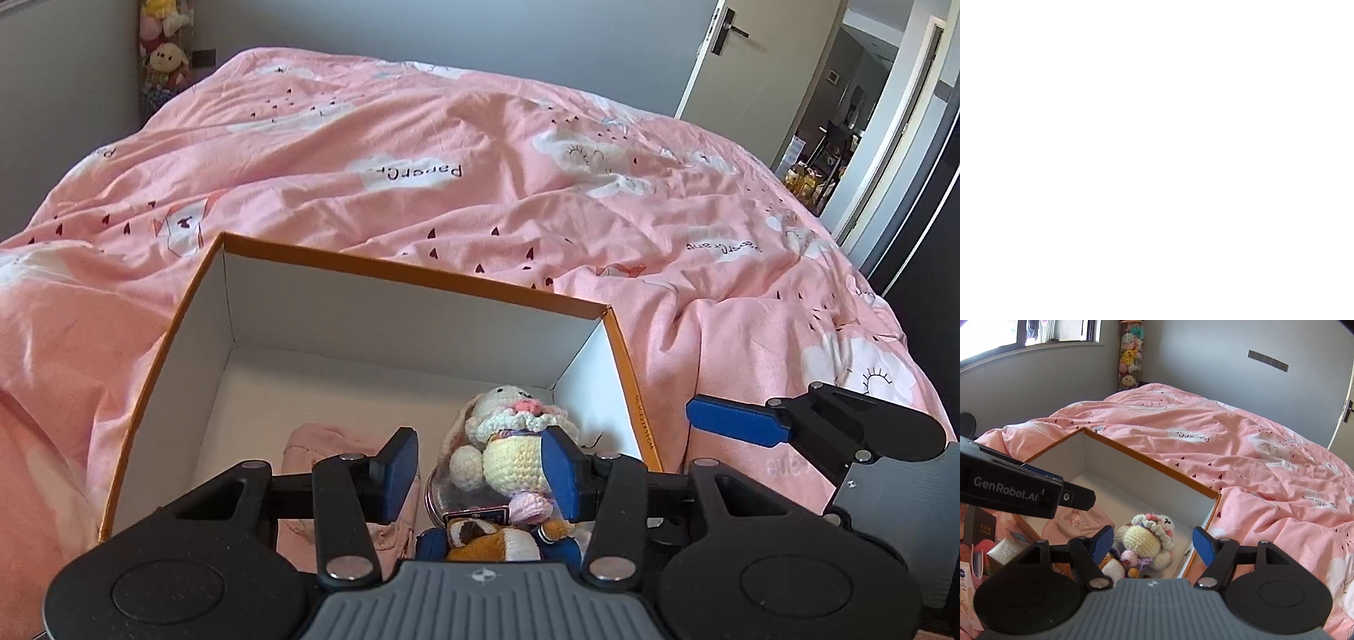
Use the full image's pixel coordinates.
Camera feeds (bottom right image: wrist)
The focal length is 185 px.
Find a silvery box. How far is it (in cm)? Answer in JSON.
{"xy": [1006, 550], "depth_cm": 20.4}
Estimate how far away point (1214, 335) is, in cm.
137.3
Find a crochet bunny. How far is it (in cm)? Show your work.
Location: (1145, 541)
Opposite edges: (1144, 514), (1144, 565)
Apparent size = 565 - 514 = 51 px
Real size ≈ 6.9 cm
Distance = focal length × real size / apparent size = 185 × 6.9 / 51 = 25.0 cm
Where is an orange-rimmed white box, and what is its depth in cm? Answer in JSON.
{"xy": [1150, 465], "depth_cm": 31.9}
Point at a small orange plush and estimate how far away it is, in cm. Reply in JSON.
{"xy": [1113, 568], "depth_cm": 21.8}
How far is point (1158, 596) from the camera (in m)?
0.049
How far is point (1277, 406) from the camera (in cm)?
147.2
